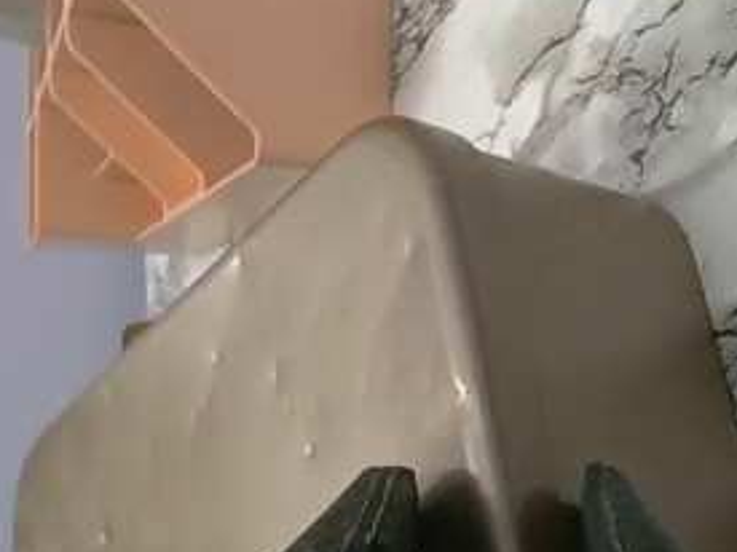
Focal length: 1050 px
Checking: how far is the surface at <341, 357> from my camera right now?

approximately 17.3 centimetres

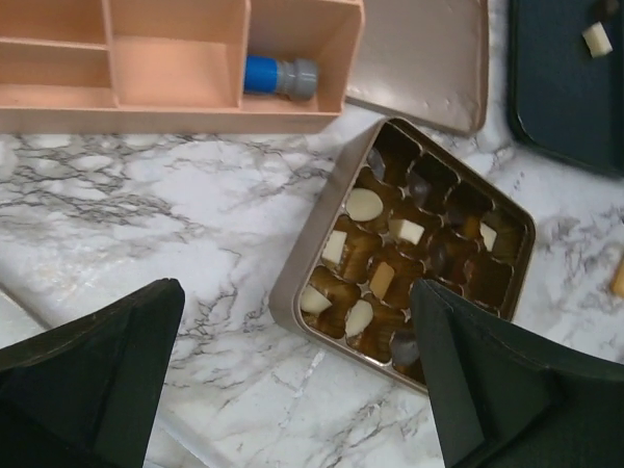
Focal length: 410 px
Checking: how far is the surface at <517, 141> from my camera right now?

approximately 45.4 centimetres

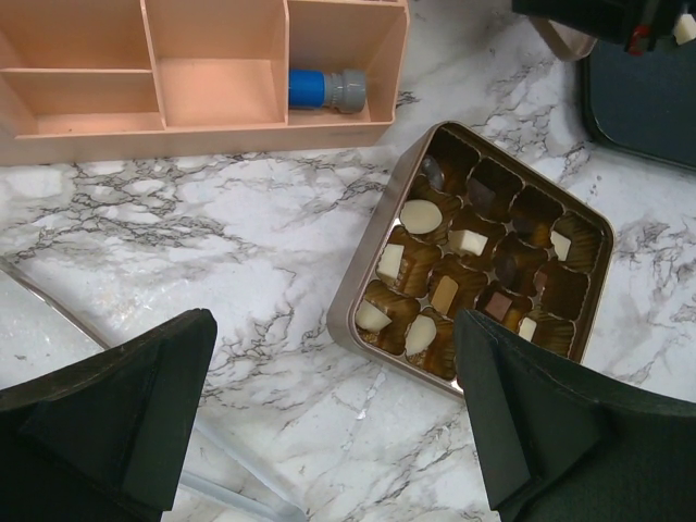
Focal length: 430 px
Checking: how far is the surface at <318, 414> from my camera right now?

approximately 31.7 centimetres

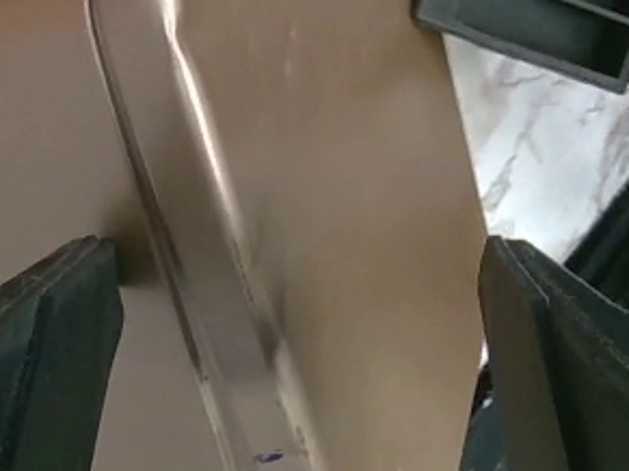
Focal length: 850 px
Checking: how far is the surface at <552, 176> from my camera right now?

approximately 45.7 centimetres

